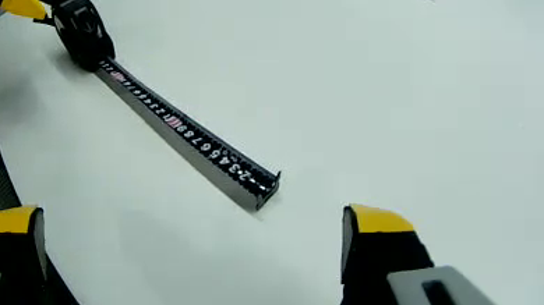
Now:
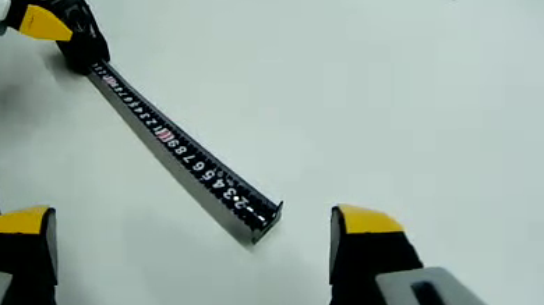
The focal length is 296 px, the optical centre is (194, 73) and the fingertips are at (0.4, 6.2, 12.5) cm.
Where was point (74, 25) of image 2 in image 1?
[83, 25]
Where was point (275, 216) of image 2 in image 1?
[274, 185]
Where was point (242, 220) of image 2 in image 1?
[246, 189]
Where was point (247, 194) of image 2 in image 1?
[249, 168]
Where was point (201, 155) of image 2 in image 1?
[207, 137]
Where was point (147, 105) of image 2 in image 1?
[154, 96]
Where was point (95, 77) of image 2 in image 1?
[103, 73]
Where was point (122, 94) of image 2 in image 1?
[130, 87]
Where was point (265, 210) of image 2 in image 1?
[265, 181]
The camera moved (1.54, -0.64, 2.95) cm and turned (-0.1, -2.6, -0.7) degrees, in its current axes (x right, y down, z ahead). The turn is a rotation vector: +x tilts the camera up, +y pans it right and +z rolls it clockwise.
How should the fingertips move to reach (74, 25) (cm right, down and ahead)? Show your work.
Same point in image 1: (83, 25)
Lens distortion: small
Corrected for the turn = (83, 25) rotated by (0.1, 2.6, 0.7) degrees = (99, 24)
Parallax in x = 99 - 74 = 25 px
Pixels from centre = 99 - 194 = -95 px
Depth = (focal length · move right - pixels from centre · move ahead) / parallax = (296 · 1.54 - (-95) · 2.95) / 25 = (455.84 - (-280.25)) / 25 = 736.09 / 25 = 29.4 cm
Right of the camera ≈ -12.8 cm
Down from the camera ≈ -5.0 cm
Offset = (right, down, depth) - fingertips = (-12.8, -5.0, 29.4) - (0.4, 6.2, 12.5) = (-13.2, -11.2, 16.9) cm
Would closing now pinch that exact spot? no
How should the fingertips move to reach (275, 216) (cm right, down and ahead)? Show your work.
Same point in image 1: (274, 185)
Lens distortion: too large to triangulate
Depth by eye ≈ 15.2 cm
Right of the camera ≈ 4.7 cm
Down from the camera ≈ 8.3 cm
Offset = (right, down, depth) - fingertips = (4.7, 8.3, 15.2) - (0.4, 6.2, 12.5) = (4.3, 2.1, 2.7) cm
Would closing now pinch that exact spot? no
